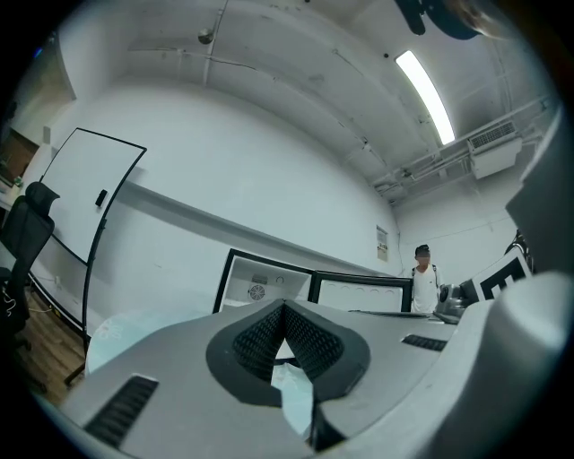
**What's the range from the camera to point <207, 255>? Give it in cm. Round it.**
About 97cm

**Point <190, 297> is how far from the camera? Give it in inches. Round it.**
About 33in

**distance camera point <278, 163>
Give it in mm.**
About 1349mm

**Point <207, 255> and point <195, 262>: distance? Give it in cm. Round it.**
About 10cm

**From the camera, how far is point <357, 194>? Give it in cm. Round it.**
About 196cm

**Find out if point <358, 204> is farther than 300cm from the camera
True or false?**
False

